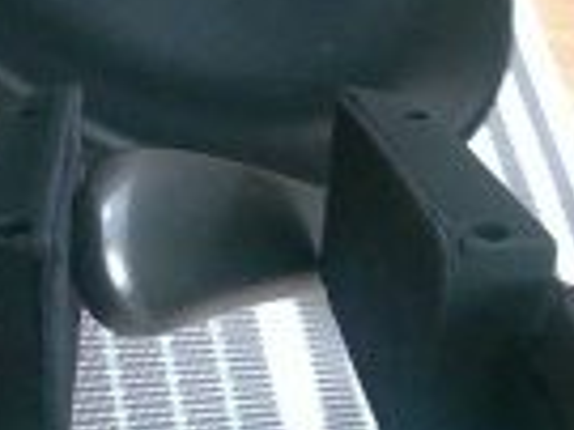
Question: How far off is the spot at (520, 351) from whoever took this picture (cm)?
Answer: approximately 8.2 centimeters

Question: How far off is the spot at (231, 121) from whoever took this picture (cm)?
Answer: approximately 19.3 centimeters

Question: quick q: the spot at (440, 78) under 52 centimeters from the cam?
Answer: yes

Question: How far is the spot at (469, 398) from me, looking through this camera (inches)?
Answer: approximately 3.3 inches

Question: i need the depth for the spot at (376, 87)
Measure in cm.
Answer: approximately 22.8 centimeters

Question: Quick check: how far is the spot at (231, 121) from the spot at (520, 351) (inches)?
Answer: approximately 4.7 inches

